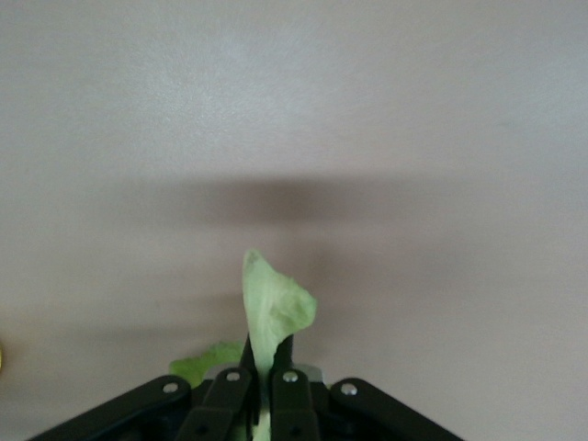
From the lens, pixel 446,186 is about 22.8 centimetres away.
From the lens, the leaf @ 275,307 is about 15.9 centimetres away.
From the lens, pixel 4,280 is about 22.1 centimetres away.
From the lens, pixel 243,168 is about 21.6 centimetres away.
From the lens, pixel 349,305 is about 24.0 centimetres away.
